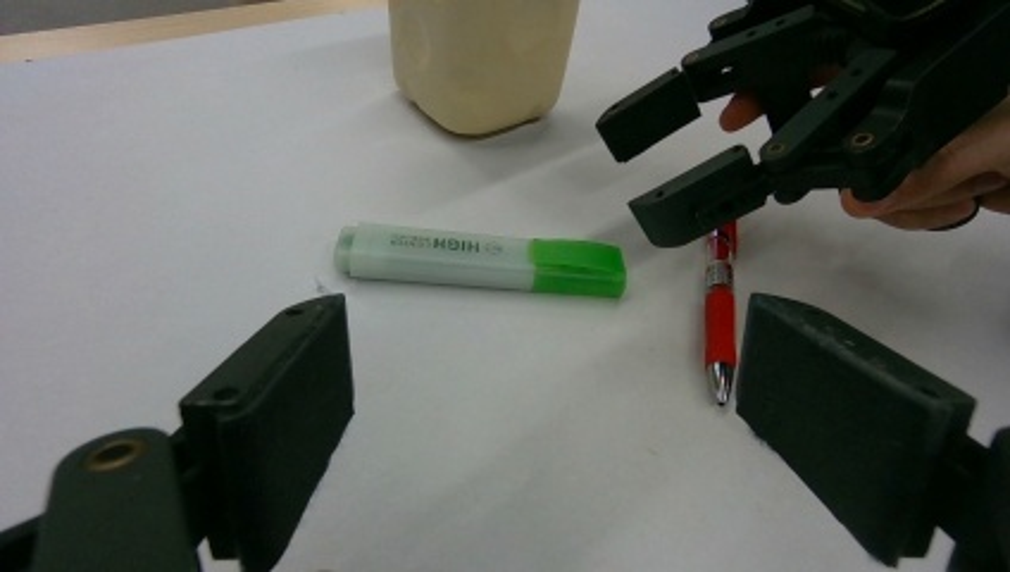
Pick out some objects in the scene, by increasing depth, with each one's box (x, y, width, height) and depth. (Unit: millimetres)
1. green highlighter: [336, 224, 290, 74], 209 mm
2. red pen: [705, 222, 33, 183], 245 mm
3. beige plastic container: [388, 0, 191, 136], 260 mm

